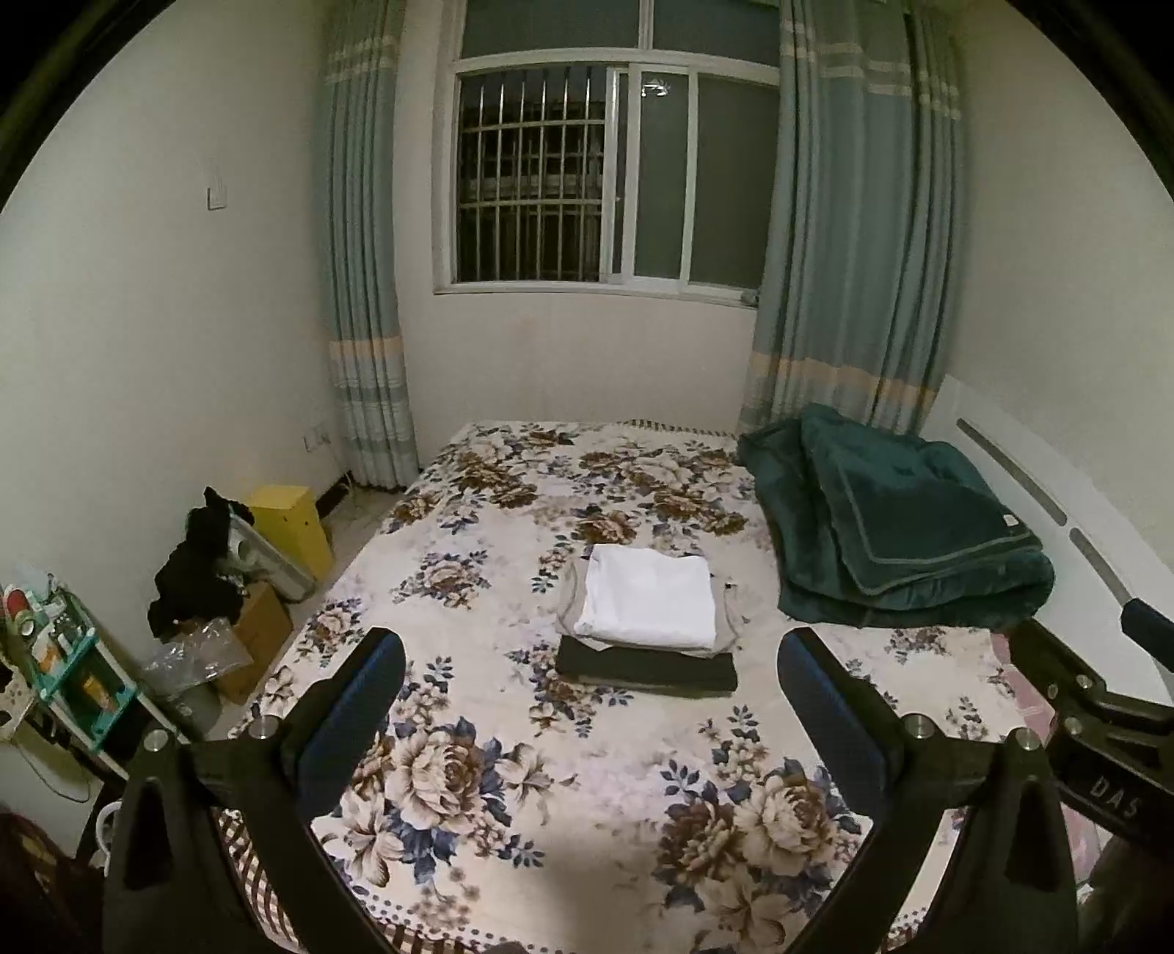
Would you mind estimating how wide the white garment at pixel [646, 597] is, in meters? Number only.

0.214

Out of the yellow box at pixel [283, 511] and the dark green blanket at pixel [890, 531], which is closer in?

dark green blanket

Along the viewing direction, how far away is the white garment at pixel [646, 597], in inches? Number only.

28.2

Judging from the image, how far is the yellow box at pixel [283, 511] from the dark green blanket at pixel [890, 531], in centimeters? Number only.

176.1

